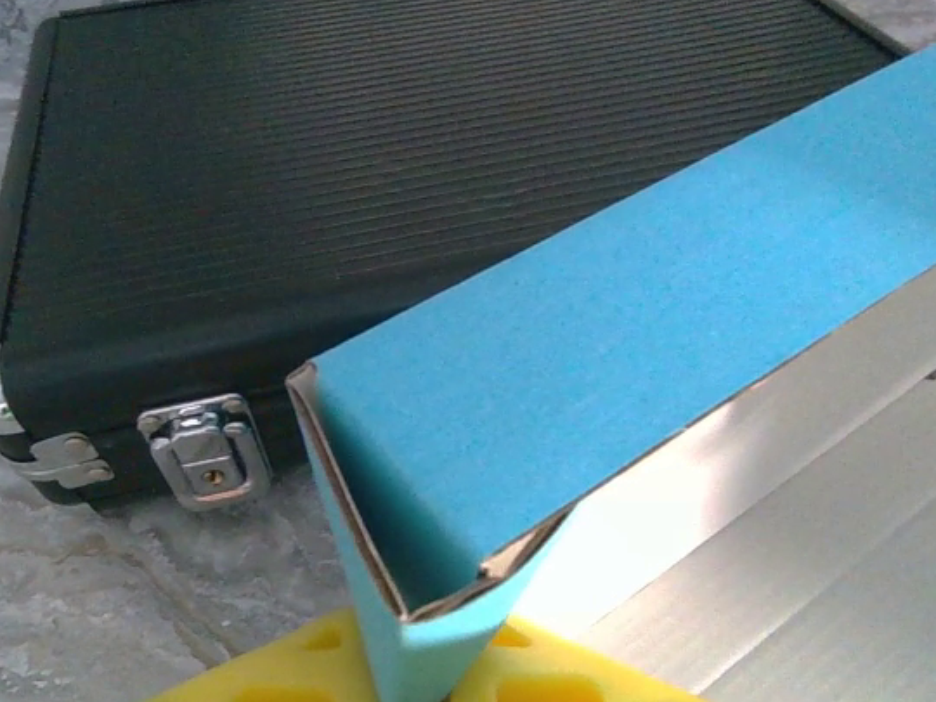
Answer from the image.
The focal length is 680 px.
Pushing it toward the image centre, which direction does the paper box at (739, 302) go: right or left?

left

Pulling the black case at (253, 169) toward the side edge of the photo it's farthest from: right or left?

right

